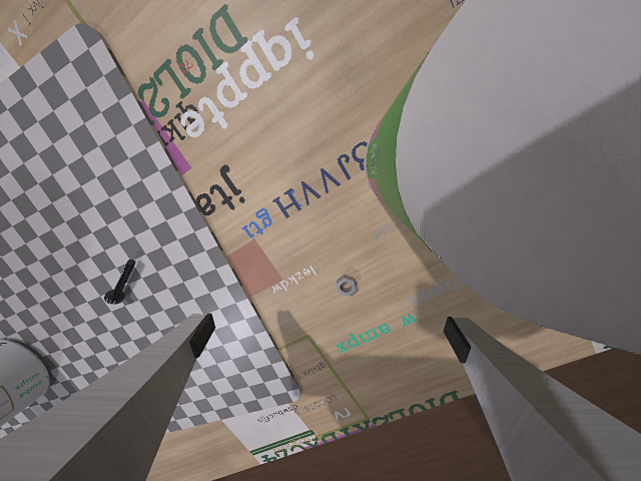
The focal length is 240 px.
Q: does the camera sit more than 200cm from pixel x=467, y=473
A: nope
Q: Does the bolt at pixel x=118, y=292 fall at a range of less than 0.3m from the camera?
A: yep
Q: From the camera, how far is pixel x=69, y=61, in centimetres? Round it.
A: approx. 11cm
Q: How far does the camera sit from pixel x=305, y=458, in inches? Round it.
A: approx. 42in
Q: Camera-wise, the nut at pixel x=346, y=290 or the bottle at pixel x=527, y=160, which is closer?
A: the bottle
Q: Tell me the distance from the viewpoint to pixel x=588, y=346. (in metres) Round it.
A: approx. 0.13m
